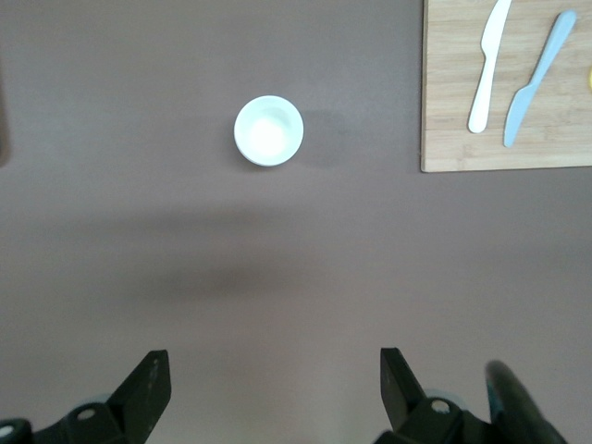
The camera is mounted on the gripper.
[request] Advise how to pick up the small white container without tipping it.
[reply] Grip it gently by opposite sides of its rim and lift it straight up.
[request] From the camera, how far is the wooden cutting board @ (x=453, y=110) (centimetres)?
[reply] 46.3 cm
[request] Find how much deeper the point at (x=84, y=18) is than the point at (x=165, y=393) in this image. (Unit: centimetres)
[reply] 30.6 cm
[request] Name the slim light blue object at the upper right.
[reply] It is a light blue table knife, probably plastic.
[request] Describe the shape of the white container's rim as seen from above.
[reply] Round, like a circle
